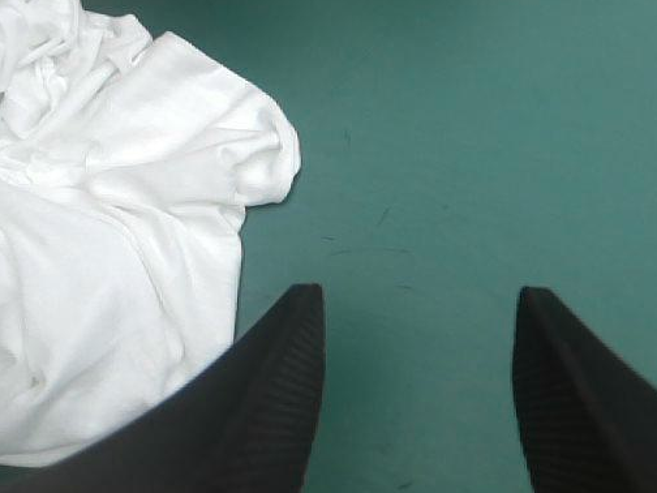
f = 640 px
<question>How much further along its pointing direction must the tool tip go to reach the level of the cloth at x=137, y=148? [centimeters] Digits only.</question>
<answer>25.4</answer>
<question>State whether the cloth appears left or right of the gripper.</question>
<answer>left</answer>
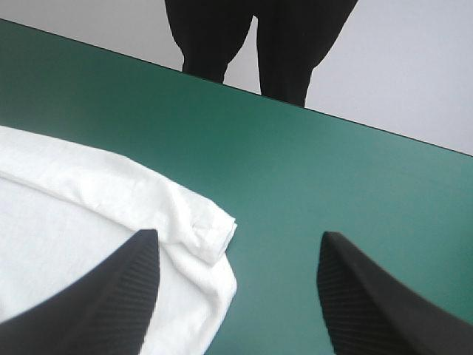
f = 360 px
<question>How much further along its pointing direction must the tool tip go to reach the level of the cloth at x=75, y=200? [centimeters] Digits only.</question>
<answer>24.5</answer>
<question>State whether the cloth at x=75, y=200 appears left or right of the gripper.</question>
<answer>left</answer>
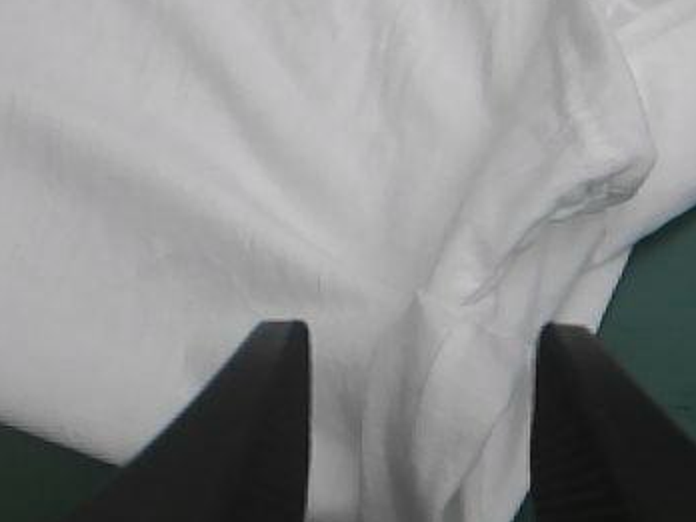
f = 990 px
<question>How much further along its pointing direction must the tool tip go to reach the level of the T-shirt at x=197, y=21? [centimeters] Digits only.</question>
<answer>21.8</answer>
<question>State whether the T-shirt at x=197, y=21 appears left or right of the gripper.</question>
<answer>left</answer>
